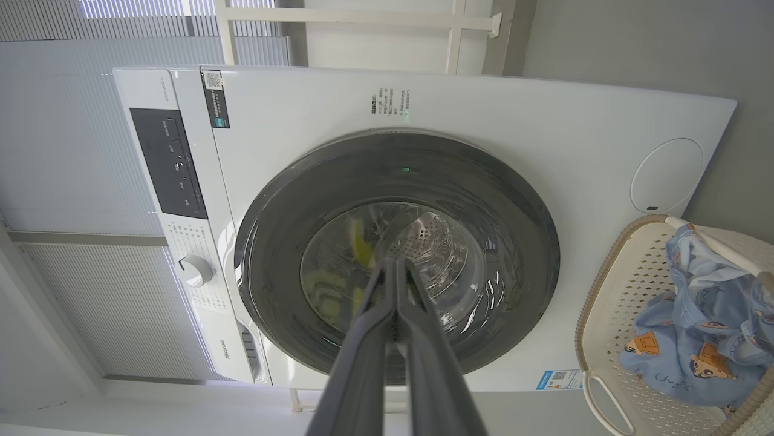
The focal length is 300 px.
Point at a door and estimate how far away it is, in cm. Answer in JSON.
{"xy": [393, 163], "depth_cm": 33.4}
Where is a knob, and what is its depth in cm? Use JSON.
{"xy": [195, 270], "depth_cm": 44.4}
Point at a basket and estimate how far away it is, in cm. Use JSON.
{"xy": [629, 284], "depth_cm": 43.8}
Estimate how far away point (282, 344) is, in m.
0.487
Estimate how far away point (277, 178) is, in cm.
34.6
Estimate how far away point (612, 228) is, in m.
0.431
